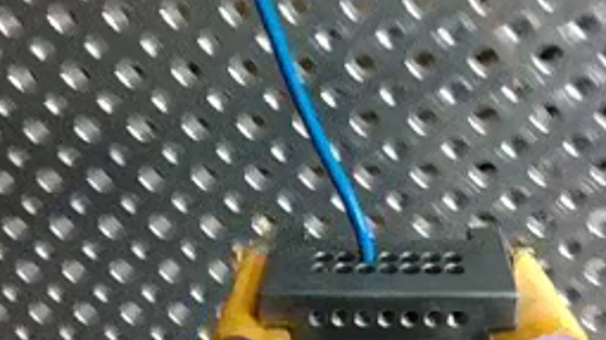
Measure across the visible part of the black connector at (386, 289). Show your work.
Physical size ≈ 4.0 cm
Opposite edges: (260, 288), (514, 291)
Apparent size = √((514 − 260)² + (291 − 288)²) = 254 px
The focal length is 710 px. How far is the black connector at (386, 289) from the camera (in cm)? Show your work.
Distance from the camera = focal length × physical size ÷ apparent size = 710 × 4.0 ÷ 254 = 11.2 cm
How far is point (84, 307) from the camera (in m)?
0.29
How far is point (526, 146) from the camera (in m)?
0.24
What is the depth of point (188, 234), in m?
0.27
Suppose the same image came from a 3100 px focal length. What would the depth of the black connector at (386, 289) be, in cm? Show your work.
Distance from the camera = focal length × physical size ÷ apparent size = 3100 × 4.0 ÷ 254 = 48.8 cm
